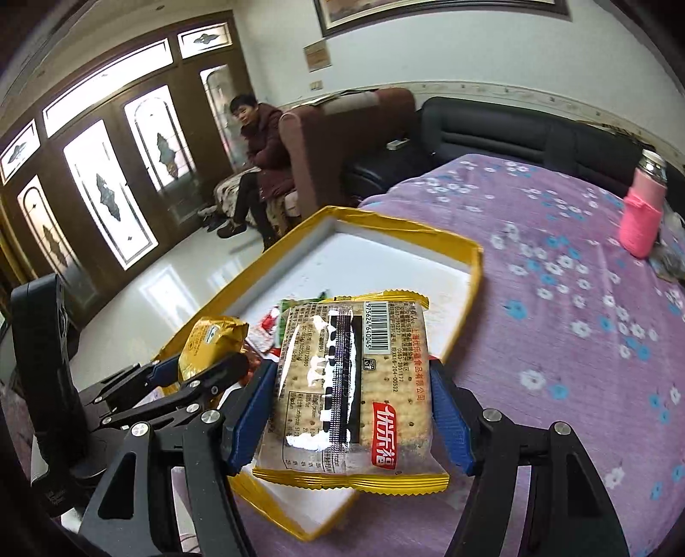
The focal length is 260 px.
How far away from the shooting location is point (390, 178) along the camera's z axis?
1.22 metres

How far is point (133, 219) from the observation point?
1.93 metres

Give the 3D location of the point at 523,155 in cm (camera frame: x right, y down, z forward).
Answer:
(90.8, -72.7, 100.8)

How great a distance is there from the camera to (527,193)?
41.0 centimetres

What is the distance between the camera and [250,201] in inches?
63.20

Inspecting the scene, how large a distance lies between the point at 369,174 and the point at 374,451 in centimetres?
132.2

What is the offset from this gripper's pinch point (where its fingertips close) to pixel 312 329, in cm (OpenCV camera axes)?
(-1.8, -2.1, -1.0)

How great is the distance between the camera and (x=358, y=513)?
5.50 inches

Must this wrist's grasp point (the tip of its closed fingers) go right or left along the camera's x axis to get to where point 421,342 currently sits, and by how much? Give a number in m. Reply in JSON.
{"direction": "right", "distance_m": 0.030}

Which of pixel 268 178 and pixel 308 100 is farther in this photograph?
pixel 308 100

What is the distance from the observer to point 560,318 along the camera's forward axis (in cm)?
21.6

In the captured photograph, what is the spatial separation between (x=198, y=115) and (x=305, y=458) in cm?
319.8

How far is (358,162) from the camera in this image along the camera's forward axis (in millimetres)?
1291

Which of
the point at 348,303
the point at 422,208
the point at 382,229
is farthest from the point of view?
the point at 422,208

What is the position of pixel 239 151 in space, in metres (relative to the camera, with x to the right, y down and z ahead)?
(-1.301, -1.695, 2.578)

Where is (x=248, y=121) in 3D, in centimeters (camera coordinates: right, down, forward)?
(-64.0, -110.3, 132.4)

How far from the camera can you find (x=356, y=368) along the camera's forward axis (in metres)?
0.10

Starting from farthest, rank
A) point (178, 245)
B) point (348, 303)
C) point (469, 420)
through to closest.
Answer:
1. point (178, 245)
2. point (348, 303)
3. point (469, 420)

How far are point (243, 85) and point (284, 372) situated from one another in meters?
3.45

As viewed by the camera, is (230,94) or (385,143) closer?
(385,143)

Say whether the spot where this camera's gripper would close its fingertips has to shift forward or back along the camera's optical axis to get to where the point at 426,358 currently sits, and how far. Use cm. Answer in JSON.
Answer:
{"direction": "back", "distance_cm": 2.4}

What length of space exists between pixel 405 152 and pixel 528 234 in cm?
128.8

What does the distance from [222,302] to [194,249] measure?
2447 millimetres

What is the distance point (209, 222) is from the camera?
8.125 feet

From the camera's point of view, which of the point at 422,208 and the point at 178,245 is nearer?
the point at 422,208

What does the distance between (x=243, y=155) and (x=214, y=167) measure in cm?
39.9

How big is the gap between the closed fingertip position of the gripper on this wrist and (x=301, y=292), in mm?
185
